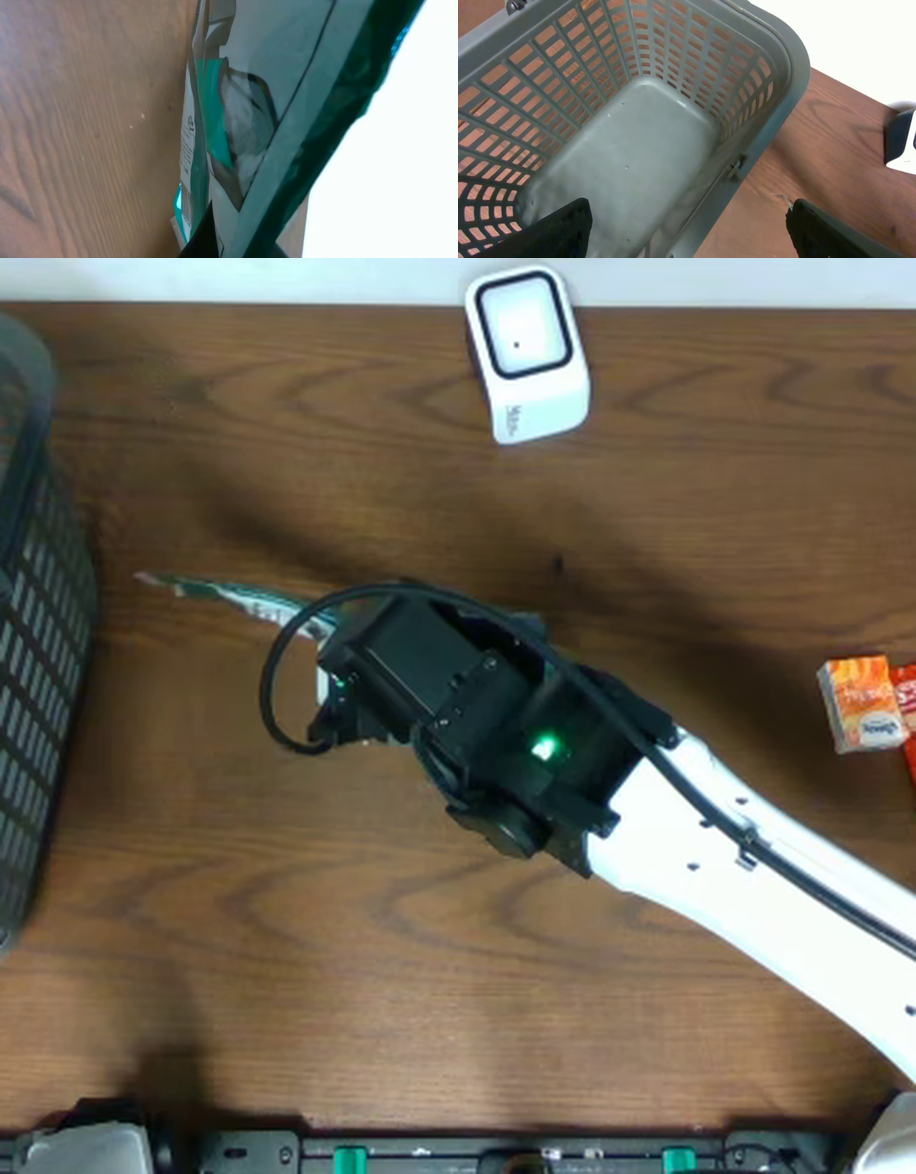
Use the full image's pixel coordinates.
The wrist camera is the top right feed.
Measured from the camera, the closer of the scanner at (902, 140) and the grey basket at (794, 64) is the grey basket.
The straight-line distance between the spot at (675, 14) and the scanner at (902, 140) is 50.4 centimetres.
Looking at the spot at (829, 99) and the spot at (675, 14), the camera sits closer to the spot at (675, 14).
